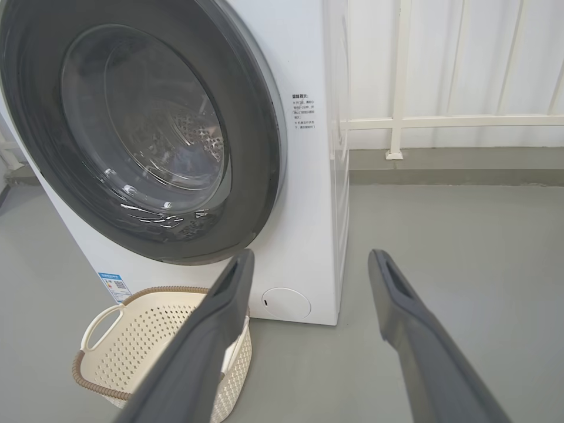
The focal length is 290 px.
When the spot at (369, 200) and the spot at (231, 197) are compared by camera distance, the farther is the spot at (369, 200).
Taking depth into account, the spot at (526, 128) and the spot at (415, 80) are 50.7 centimetres apart.
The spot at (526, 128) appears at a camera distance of 106.5 centimetres.
